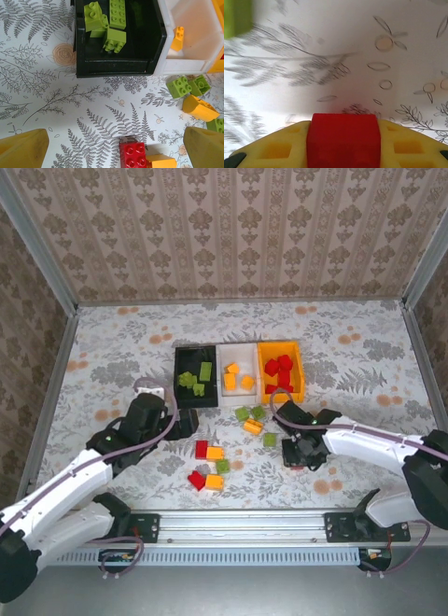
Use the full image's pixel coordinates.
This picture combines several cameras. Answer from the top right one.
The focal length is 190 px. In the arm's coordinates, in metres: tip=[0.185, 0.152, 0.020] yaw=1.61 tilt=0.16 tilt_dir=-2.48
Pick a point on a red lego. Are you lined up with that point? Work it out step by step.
Red lego: pixel (343, 138)
Going straight down, the gripper lands at: (342, 130)
Gap right in the image ≈ 0.001 m
Gap up in the image ≈ 0.011 m (measured in the arm's xy plane; from this camera angle, the point appears below the landing spot)
Image right, in the arm's axes = (cos(yaw), sin(yaw)) = (cos(1.61), sin(1.61)) = (-0.039, 0.999)
Image up, in the arm's axes = (-sin(yaw), cos(yaw)) = (-0.999, -0.039)
Move = gap right × image right + gap up × image up = 0.001 × (-0.039, 0.999) + 0.011 × (-0.999, -0.039) = (-0.011, 0.001) m
New position = tip + move = (0.185, 0.152) + (-0.011, 0.001) = (0.174, 0.153) m
Length of the move = √((-0.011)² + 0.001²) = 0.011 m
Lined up (within 0.02 m)? 0.011 < 0.02, so yes
